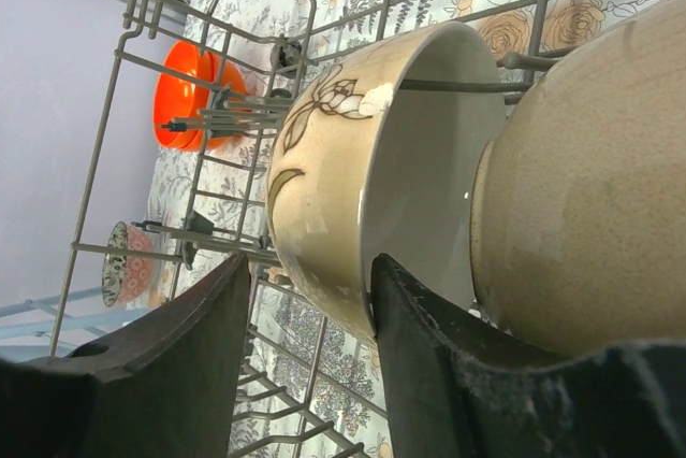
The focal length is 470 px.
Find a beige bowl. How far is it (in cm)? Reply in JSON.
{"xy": [384, 208], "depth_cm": 20.9}
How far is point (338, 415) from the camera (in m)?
0.317
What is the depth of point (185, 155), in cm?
64.8
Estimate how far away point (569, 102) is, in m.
0.087
